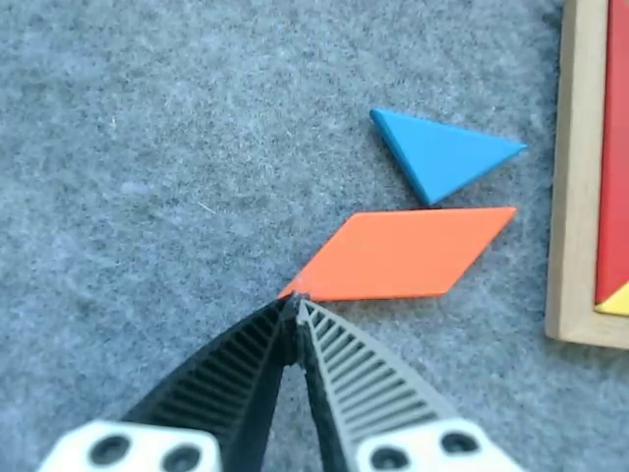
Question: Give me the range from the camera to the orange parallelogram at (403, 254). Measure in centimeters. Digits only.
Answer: 12.7

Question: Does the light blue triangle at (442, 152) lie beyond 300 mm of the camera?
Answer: No

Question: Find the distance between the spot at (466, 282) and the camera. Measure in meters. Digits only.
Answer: 0.135

